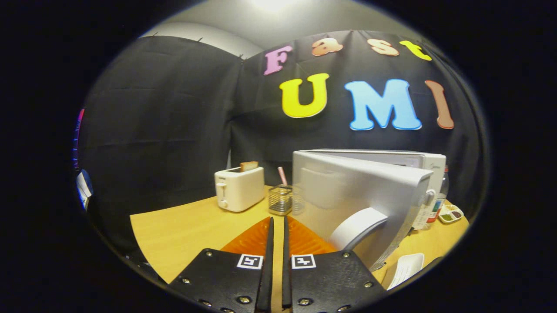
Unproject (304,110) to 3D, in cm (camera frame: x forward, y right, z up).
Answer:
(68.8, 11.6, 30.7)

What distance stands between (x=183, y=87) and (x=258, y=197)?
0.948 metres

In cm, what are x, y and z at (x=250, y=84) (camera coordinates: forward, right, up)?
(90.2, -23.4, 67.3)

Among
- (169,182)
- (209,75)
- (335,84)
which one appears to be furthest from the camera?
(209,75)

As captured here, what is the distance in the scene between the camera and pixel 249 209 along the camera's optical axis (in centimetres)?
51.0

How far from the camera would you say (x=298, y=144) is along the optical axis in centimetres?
73.5

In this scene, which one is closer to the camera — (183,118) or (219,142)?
(183,118)

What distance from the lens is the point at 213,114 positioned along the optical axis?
35.05 inches

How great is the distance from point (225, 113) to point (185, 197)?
75.4 centimetres

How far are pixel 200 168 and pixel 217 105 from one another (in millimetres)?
538

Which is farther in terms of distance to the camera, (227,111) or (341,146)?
(227,111)

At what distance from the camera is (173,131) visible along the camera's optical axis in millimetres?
679

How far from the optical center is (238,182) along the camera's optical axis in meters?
0.472

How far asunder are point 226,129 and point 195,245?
92.9cm

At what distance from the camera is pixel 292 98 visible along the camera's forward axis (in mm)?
721

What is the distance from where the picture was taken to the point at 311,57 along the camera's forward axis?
0.640 m

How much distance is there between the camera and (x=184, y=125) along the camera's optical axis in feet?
2.406

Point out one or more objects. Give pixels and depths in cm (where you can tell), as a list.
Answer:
- white toaster [239, 188]: 47.4 cm
- orange mat [255, 239]
- small sauce tray [450, 214]
- wire-mesh holder [280, 199]
- white dish [404, 267]
- wooden table [183, 230]: 30.3 cm
